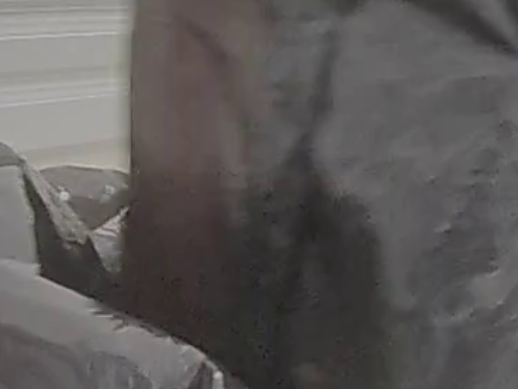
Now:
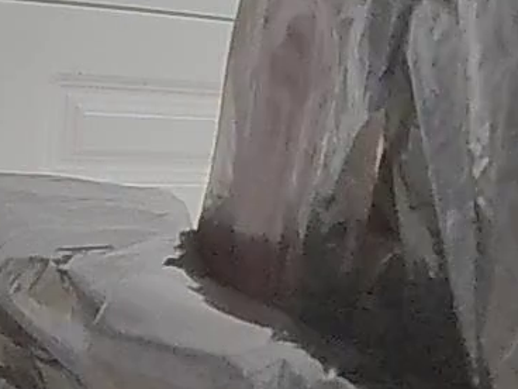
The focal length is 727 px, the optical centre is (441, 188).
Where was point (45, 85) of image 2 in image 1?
out of view
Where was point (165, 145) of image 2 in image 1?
out of view
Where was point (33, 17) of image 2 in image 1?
out of view
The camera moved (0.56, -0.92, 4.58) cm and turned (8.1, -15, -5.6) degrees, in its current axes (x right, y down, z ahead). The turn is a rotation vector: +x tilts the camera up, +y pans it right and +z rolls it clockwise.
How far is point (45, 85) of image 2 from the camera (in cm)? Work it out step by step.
Match in image 1: out of view, so can't triangulate
Estimated depth ≈ 43.1 cm
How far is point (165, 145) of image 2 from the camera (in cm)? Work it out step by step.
Match in image 1: out of view, so can't triangulate
Estimated depth ≈ 50.3 cm
